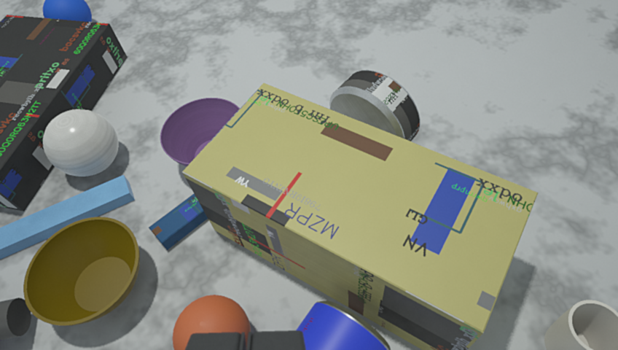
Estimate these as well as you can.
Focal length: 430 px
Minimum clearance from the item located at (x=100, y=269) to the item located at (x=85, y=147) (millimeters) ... 62
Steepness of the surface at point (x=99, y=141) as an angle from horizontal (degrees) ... 65
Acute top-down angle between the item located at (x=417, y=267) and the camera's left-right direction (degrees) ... 32
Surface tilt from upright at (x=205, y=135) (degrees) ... 34
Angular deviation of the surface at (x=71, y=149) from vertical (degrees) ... 40
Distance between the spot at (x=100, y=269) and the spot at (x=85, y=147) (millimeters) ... 114
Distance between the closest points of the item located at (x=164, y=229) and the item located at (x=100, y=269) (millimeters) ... 19
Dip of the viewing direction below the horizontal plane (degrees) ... 55
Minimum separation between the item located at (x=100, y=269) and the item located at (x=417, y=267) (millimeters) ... 59
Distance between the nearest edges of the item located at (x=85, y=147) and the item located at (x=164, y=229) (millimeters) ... 87
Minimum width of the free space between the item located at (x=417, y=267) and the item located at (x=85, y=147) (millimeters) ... 128
